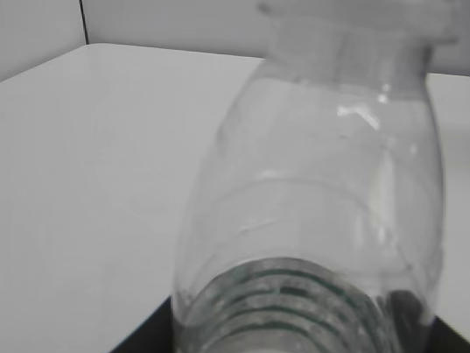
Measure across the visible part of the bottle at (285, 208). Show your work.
Physical size ≈ 19.7 cm
Opposite edges: (191, 204), (443, 215)
Apparent size = sqrt((443 - 191)^2 + (215 - 204)^2) = 252 px
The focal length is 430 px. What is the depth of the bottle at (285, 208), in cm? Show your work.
Distance from the camera = focal length * physical size / apparent size = 430 * 19.7 / 252 = 33.6 cm
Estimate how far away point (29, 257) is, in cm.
26.2
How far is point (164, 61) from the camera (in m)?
0.636
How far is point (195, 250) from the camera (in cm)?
27.8
